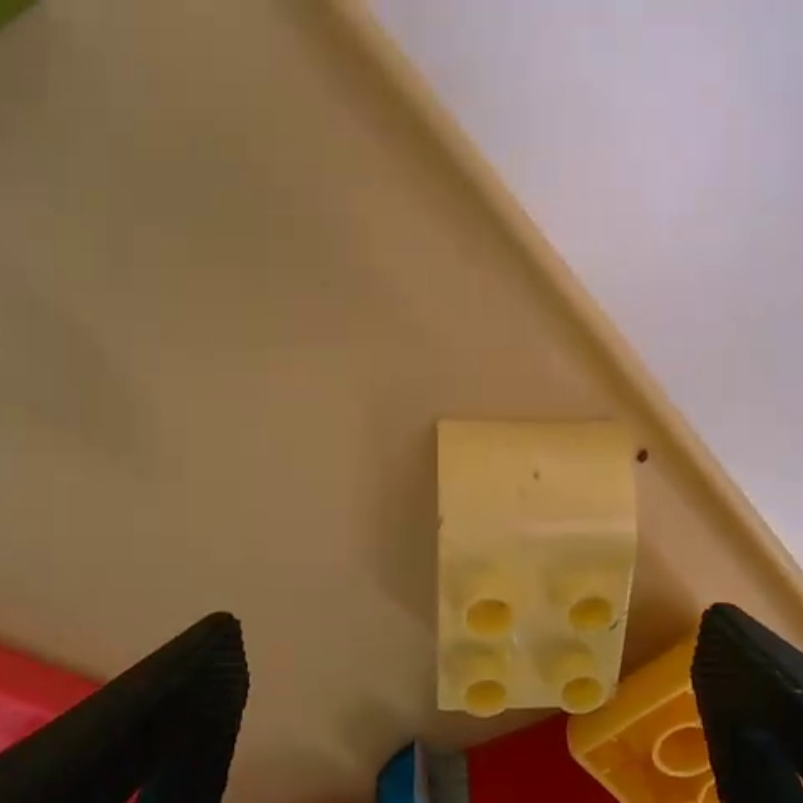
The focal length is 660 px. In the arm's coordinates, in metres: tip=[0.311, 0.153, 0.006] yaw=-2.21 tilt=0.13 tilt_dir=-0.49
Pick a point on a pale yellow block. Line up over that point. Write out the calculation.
Pale yellow block: at (537, 571)
Where the gripper would land: (474, 593)
Offset right in the picture ≈ 0.011 m
Offset up in the picture ≈ 0.004 m
Picture right, in the arm's axes = (cos(yaw), sin(yaw)) = (cos(-2.21), sin(-2.21)) = (-0.597, -0.803)
Picture up, in the arm's axes = (-sin(yaw), cos(yaw)) = (0.803, -0.597)
Move = offset right * picture right + offset up * picture up = 0.011 * (-0.597, -0.803) + 0.004 * (0.803, -0.597) = (-0.003, -0.011) m
New position = tip + move = (0.311, 0.153) + (-0.003, -0.011) = (0.308, 0.142) m
Length of the move = sqrt((-0.003)^2 + (-0.011)^2) = 0.011 m
Already lined up (within 0.02 m)? 0.011 < 0.02, so yes
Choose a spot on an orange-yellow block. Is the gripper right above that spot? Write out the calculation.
Orange-yellow block: at (656, 736)
Where the gripper would land: (474, 593)
Offset right in the picture ≈ 0.033 m
Offset up in the picture ≈ -0.033 m
Picture right, in the arm's axes = (cos(yaw), sin(yaw)) = (cos(-2.21), sin(-2.21)) = (-0.597, -0.803)
Picture up, in the arm's axes = (-sin(yaw), cos(yaw)) = (0.803, -0.597)
Move = offset right * picture right + offset up * picture up = 0.033 * (-0.597, -0.803) + (-0.033) * (0.803, -0.597) = (-0.046, -0.007) m
New position = tip + move = (0.311, 0.153) + (-0.046, -0.007) = (0.265, 0.146) m
Length of the move = sqrt((-0.046)^2 + (-0.007)^2) = 0.047 m
Lined up (within 0.02 m)? 0.047 >= 0.02, so no
